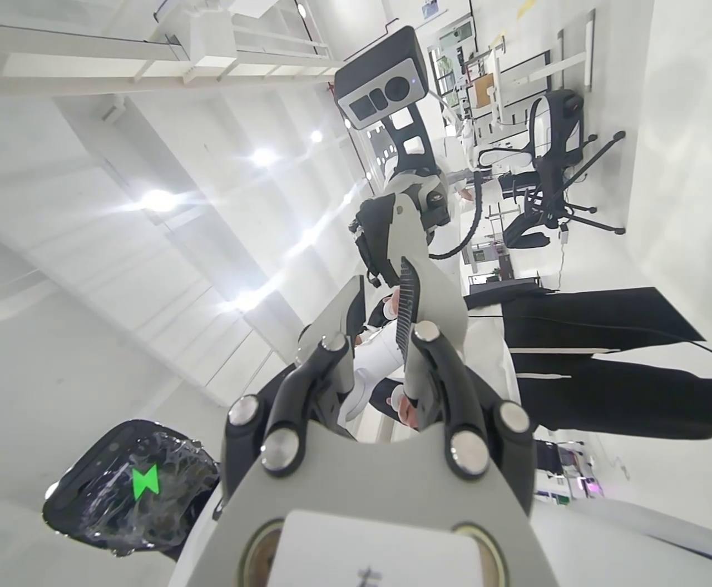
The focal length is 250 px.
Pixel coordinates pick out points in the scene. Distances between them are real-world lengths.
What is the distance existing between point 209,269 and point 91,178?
1785 millimetres

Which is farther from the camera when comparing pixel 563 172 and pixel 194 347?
pixel 194 347

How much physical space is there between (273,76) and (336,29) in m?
2.022

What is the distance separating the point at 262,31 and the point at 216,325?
5.553m

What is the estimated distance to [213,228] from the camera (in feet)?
13.820

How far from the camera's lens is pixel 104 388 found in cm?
335.5

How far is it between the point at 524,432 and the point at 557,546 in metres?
0.329

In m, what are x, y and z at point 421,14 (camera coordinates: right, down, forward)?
(0.938, -5.488, 5.234)

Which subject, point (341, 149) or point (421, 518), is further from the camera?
point (341, 149)

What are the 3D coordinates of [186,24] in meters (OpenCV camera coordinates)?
(-2.813, -3.672, 3.626)

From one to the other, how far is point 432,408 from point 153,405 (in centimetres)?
538.1

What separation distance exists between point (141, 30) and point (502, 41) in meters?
5.422

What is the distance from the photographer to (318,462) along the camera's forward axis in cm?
5.8

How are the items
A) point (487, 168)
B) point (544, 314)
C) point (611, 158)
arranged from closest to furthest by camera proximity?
point (544, 314) < point (611, 158) < point (487, 168)

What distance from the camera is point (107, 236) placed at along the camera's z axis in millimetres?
3386

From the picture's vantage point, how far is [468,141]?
93.86 inches

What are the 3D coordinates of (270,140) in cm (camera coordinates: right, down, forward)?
(-219.5, -273.1, 504.5)

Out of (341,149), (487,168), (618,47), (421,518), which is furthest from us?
(341,149)

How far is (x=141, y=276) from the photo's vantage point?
11.913 feet

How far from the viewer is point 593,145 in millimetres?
1960

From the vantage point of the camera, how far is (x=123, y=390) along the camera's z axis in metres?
3.506

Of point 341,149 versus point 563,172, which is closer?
point 563,172

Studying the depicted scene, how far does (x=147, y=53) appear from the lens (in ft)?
10.896
